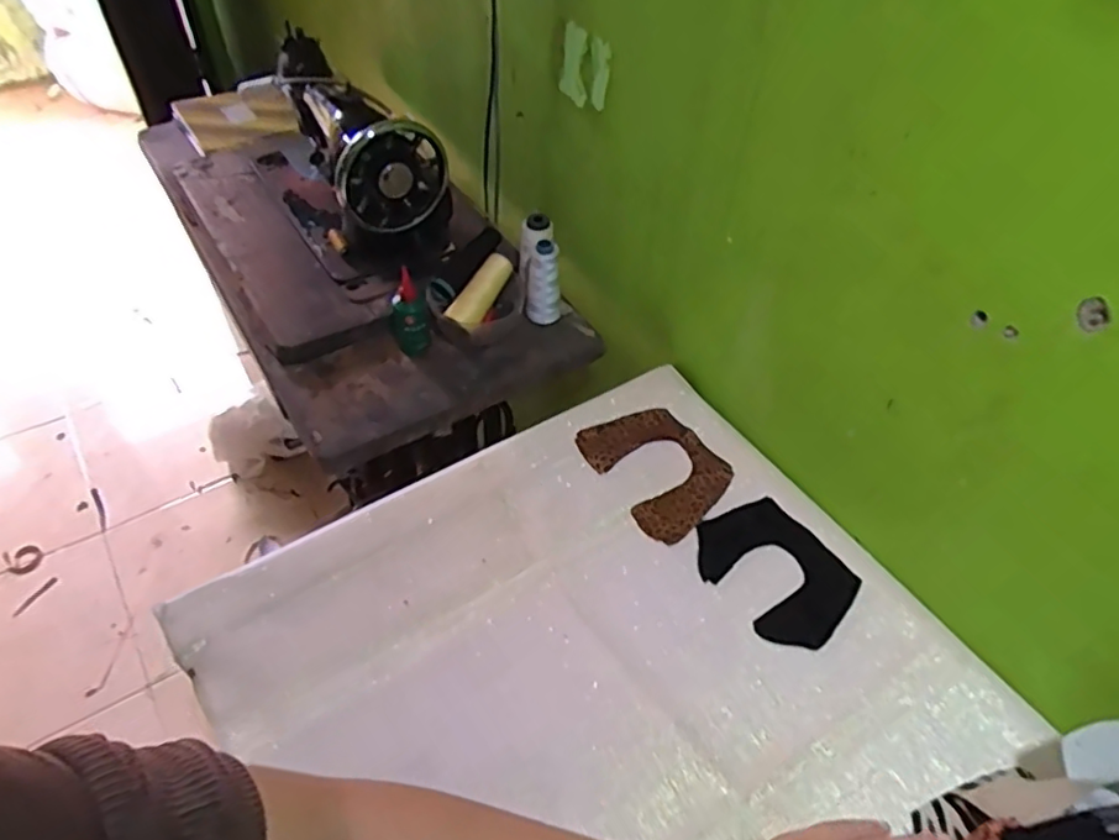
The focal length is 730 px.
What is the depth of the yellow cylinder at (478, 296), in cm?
92.6
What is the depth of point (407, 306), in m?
0.884
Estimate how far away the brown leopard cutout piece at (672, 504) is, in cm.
81.1
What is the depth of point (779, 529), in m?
0.732
